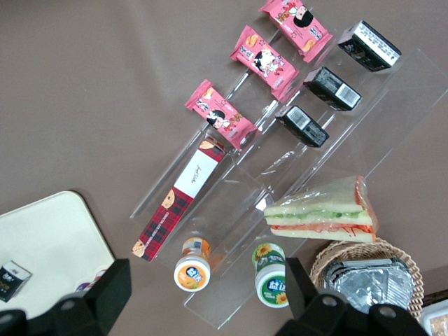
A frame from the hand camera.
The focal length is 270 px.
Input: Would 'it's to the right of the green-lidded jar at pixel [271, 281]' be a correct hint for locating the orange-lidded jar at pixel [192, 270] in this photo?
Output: no
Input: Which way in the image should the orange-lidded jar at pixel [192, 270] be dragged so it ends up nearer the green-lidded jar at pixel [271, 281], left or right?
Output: right
